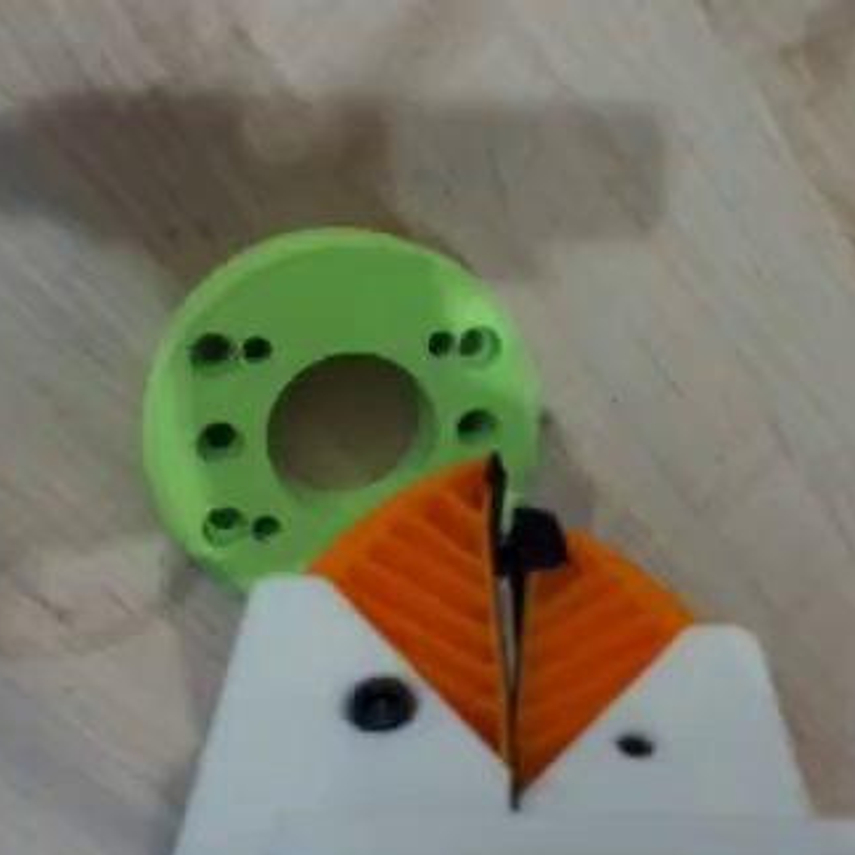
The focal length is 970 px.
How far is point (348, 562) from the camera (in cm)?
16.8
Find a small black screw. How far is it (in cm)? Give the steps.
Position in the image: (385, 700)
Endpoints: (348, 704), (416, 704)
Span in the image = 416 - 348 = 68 px
Real span ~ 1.0 cm
Distance from the camera = focal length * real span / span in the image = 970 * 1.0 / 68 = 14.3 cm
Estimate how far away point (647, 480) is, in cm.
26.2
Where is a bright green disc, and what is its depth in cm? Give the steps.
Position in the image: (332, 292)
Endpoints: (147, 458), (504, 318)
Span in the image = sqrt((504 - 147)**2 + (458 - 318)**2) = 383 px
Real span ~ 8.2 cm
Distance from the camera = focal length * real span / span in the image = 970 * 8.2 / 383 = 20.8 cm
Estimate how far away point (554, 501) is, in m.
0.256
